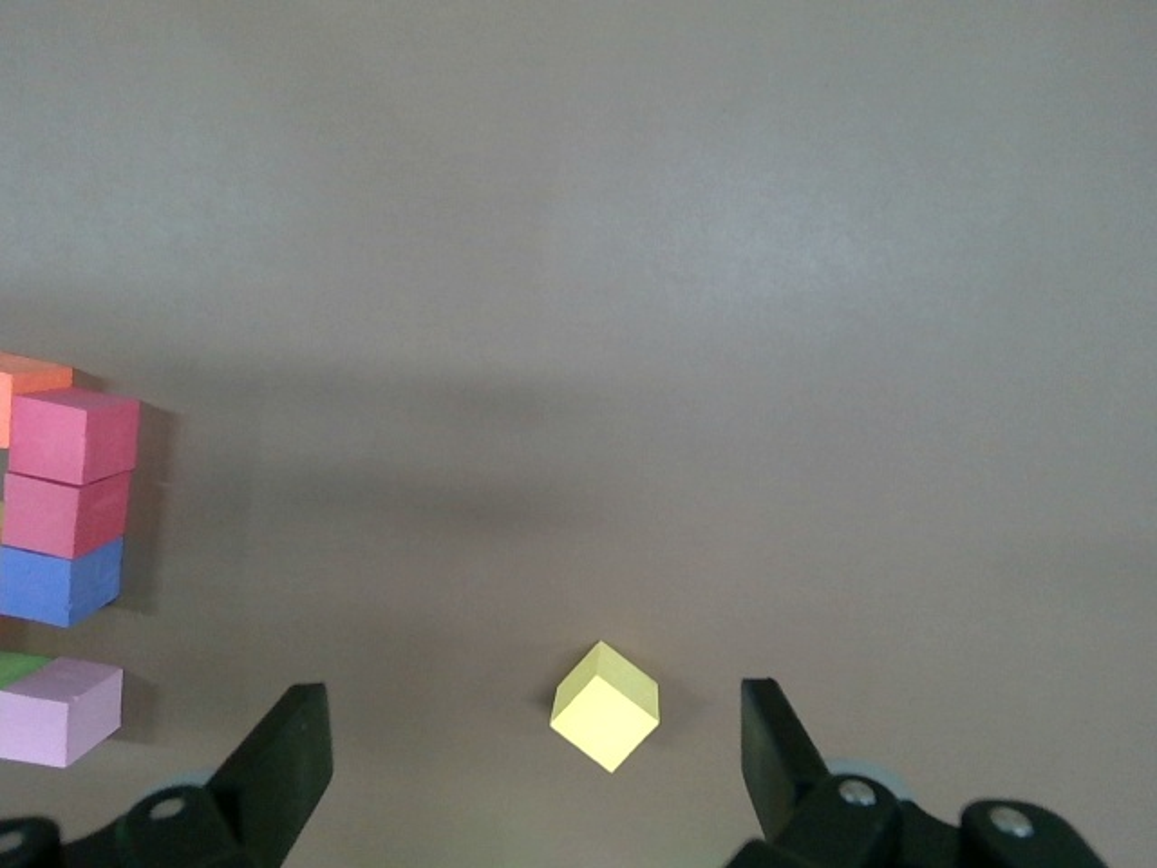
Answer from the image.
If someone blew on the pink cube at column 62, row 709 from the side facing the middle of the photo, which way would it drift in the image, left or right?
left
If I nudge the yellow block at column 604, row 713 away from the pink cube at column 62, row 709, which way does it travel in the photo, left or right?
right
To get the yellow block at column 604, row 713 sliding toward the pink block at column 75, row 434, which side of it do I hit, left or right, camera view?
right
